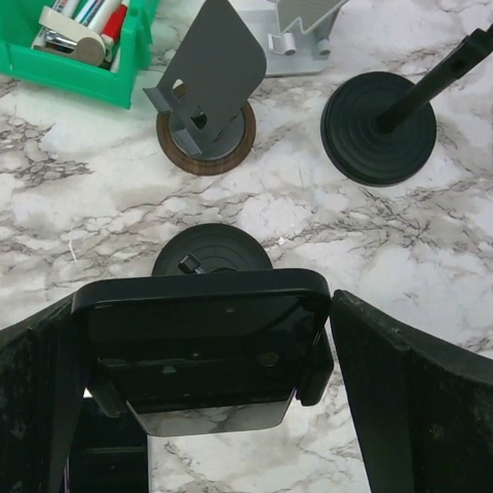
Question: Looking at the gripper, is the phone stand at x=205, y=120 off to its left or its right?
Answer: left

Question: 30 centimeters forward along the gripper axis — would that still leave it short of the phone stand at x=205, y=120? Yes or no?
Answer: no

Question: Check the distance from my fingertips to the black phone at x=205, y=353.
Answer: roughly 2.5 centimeters

